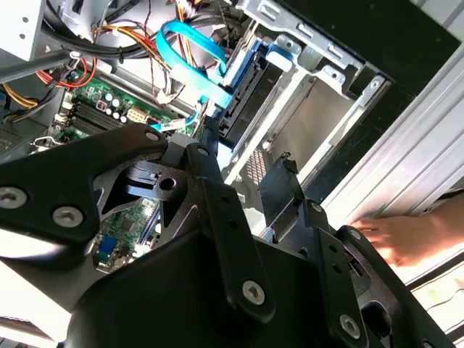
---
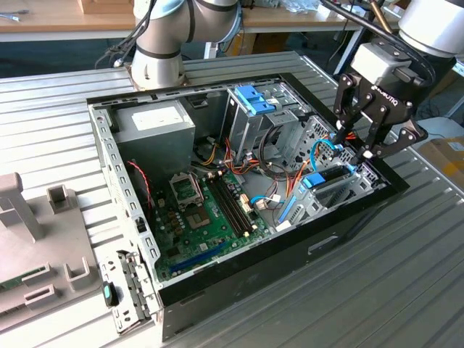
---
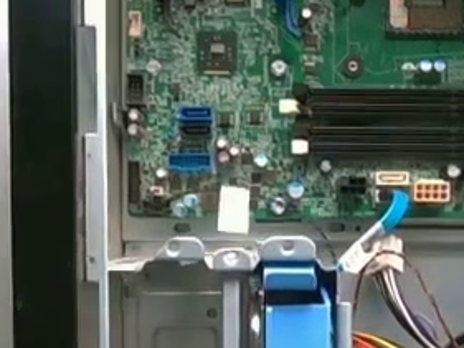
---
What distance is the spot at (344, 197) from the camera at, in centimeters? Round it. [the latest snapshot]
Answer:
34 centimeters
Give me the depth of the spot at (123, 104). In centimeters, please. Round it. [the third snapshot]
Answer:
35 centimeters
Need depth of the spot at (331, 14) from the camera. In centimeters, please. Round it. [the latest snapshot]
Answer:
35 centimeters
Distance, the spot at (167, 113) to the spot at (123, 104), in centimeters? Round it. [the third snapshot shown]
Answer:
2 centimeters
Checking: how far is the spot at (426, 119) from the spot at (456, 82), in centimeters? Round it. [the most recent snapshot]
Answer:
3 centimeters
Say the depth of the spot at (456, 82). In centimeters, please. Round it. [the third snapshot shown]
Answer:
35 centimeters
